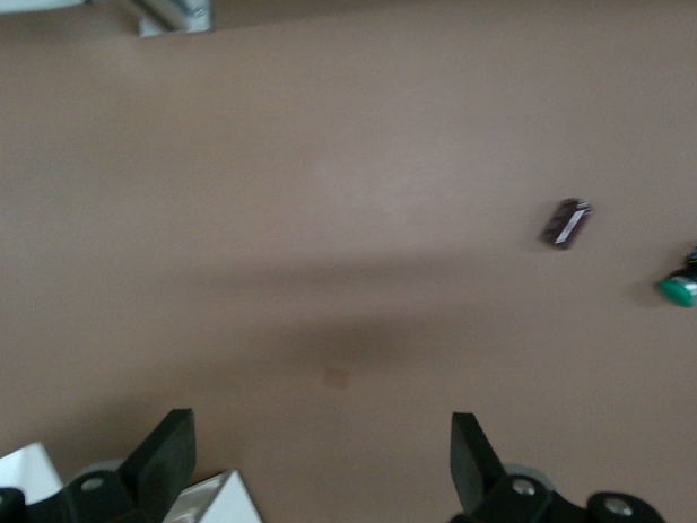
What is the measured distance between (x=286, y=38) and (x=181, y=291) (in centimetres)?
32.3

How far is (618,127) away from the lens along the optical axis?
1.550ft

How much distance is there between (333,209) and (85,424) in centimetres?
42.6

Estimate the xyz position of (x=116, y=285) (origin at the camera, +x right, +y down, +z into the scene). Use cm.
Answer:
(-28.7, 2.9, 54.4)

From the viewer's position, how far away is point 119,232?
0.54 metres

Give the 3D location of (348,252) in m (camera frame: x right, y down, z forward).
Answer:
(0.000, -0.011, 0.513)

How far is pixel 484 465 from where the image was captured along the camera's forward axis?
114 millimetres

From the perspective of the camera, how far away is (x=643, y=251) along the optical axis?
48.3 centimetres

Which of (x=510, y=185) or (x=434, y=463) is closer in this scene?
(x=510, y=185)

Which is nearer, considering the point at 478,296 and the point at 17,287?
the point at 478,296

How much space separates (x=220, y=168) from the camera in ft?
1.70

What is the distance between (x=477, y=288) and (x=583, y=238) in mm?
131

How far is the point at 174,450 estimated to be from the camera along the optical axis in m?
0.14

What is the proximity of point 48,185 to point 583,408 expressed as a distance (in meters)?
0.70

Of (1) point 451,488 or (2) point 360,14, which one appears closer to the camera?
(2) point 360,14

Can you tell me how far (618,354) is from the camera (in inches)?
19.58

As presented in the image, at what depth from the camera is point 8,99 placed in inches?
20.99

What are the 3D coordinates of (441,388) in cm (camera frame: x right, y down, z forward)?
(11.1, 15.1, 52.0)

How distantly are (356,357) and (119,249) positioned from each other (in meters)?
0.32

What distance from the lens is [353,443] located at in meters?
0.54

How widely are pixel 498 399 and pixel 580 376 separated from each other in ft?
0.32
